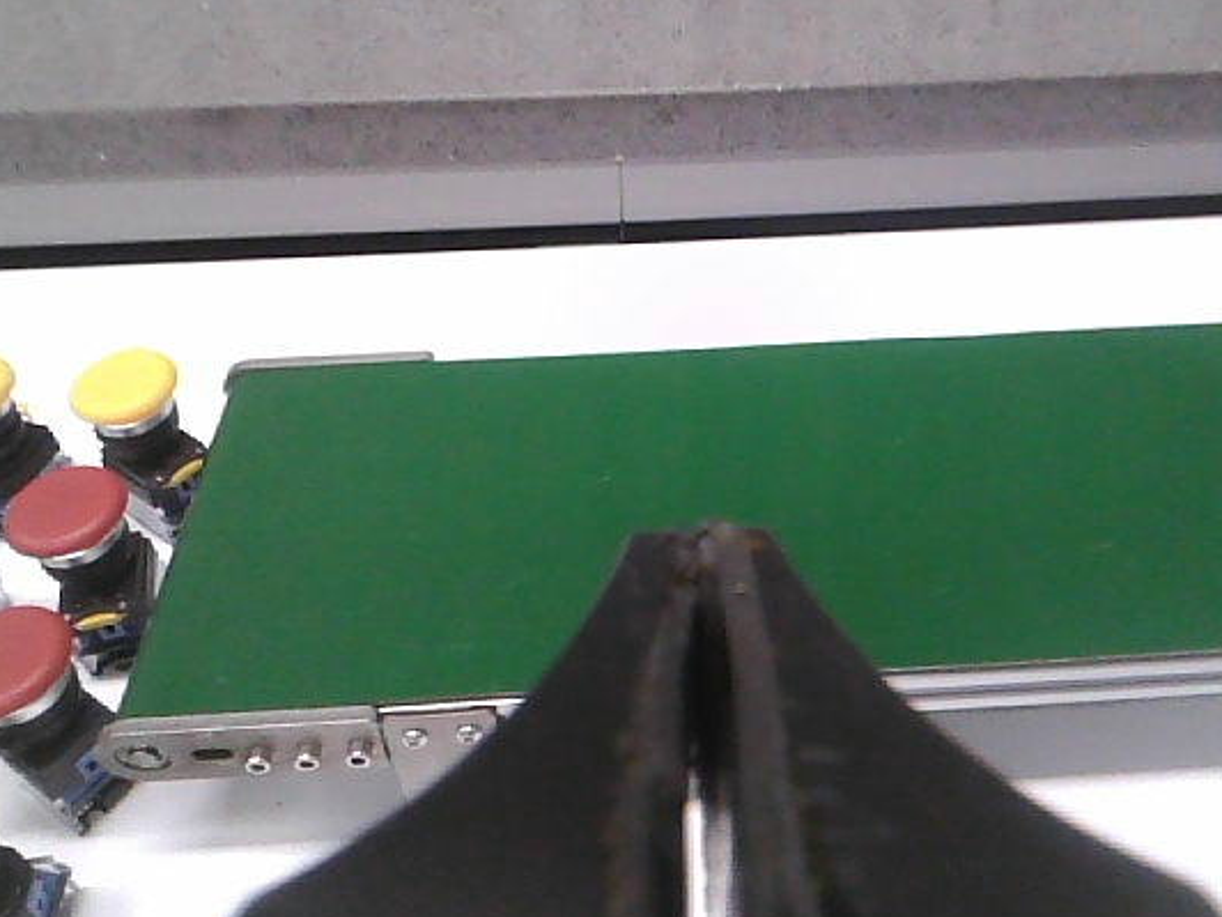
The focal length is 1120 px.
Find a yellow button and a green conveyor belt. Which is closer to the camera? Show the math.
Yellow button: pixel (125, 387), depth ≈ 42.5 cm
Green conveyor belt: pixel (405, 534), depth ≈ 38.0 cm
Compare the depths: 38.0 < 42.5
Closer: green conveyor belt
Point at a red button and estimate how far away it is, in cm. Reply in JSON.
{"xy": [12, 651], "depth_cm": 33.9}
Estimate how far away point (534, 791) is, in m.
0.070
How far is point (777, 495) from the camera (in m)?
0.390
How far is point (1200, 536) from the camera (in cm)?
37.4
